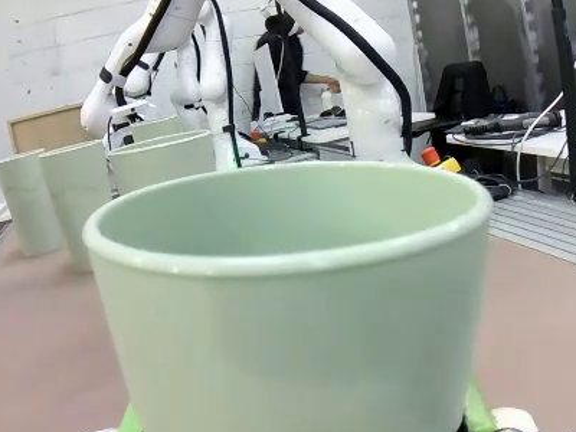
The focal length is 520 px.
camera to pixel (54, 218) distance pls

77.7 centimeters

Depth to pixel (540, 22), please.

306.9 centimeters

How far is pixel (82, 15) from pixel (540, 22)?

317.5 centimeters

How far from the camera would you say pixel (61, 115) is?

227.6 centimeters

Estimate the distance between the camera and pixel (415, 206).

11.8 centimeters

Between pixel (65, 249) and pixel (82, 15), how much farther out is the latter?

254.3 centimeters

